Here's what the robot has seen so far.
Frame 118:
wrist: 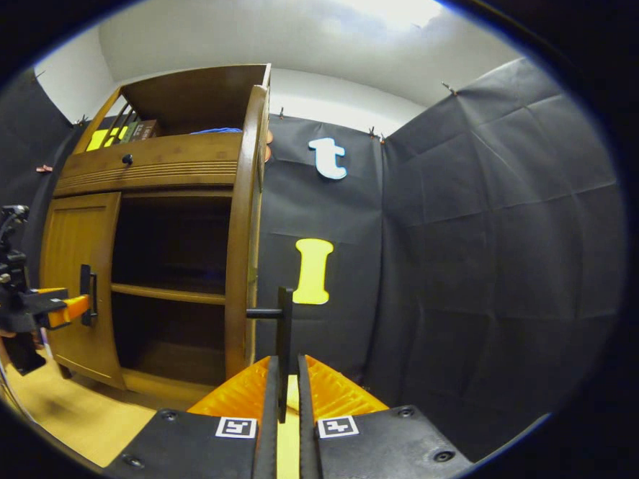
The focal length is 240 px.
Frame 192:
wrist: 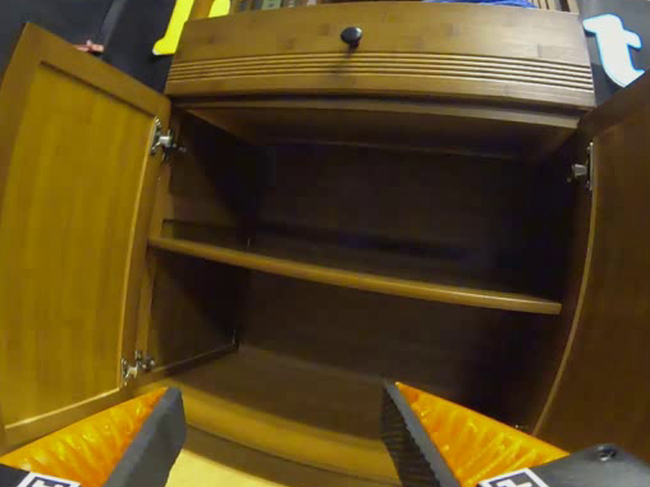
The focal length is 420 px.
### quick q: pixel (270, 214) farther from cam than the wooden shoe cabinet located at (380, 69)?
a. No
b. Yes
b.

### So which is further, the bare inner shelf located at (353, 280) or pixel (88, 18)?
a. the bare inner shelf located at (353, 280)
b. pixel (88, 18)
b.

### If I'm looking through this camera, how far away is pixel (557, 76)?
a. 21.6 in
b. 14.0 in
b.

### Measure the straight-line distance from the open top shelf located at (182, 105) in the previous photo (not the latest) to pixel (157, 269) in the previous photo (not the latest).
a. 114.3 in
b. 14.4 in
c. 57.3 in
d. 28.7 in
d.

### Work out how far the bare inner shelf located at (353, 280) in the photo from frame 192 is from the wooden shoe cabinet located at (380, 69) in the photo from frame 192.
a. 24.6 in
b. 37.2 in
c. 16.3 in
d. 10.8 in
d.

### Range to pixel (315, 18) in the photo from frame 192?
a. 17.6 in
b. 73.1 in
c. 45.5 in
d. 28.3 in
a.

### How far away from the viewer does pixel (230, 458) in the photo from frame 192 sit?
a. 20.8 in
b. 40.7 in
a.

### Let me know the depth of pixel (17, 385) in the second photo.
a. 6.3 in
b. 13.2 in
b.

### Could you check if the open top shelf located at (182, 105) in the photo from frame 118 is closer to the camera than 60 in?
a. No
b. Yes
b.

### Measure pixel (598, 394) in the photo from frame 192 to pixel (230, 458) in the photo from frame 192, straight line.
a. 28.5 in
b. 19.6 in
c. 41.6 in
b.

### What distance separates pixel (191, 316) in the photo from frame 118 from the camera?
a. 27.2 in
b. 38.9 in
a.

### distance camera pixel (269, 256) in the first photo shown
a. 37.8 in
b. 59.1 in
a.

